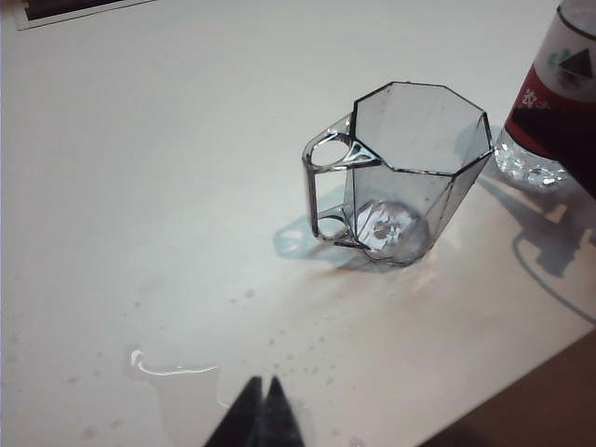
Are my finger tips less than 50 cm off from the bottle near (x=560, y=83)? yes
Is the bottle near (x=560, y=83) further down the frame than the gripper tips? no
